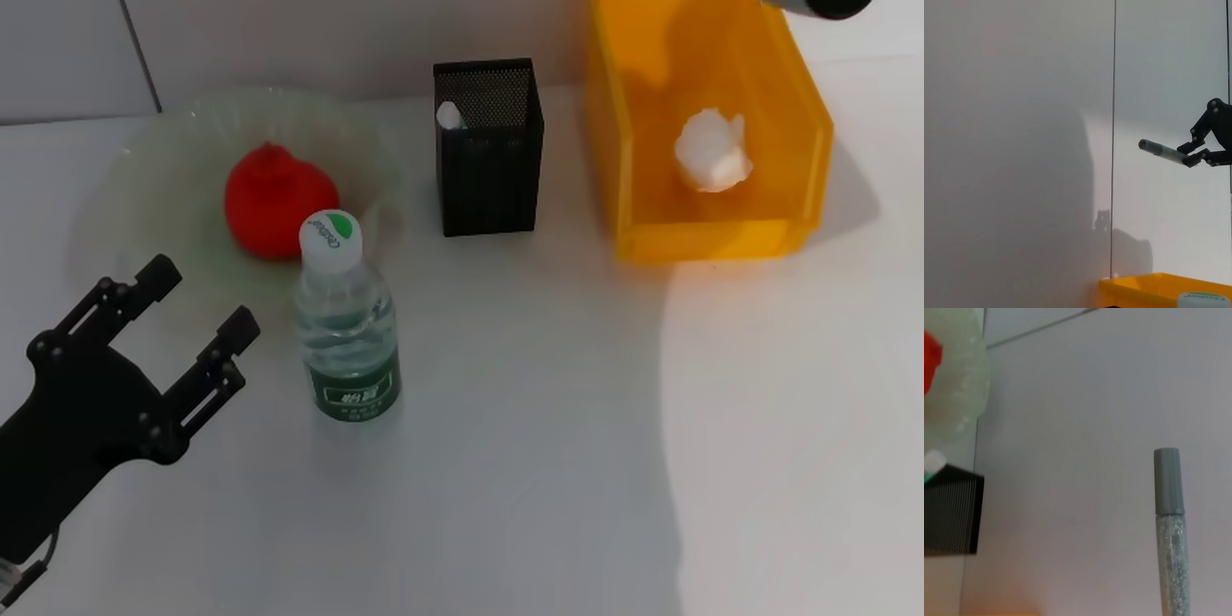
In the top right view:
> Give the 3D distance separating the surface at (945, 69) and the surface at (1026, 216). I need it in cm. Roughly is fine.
That's roughly 21 cm.
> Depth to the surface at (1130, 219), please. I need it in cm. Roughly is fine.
The depth is 66 cm.
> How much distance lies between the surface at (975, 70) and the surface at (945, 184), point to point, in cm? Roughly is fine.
Best guess: 15 cm.
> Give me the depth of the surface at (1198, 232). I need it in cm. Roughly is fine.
79 cm from the camera.
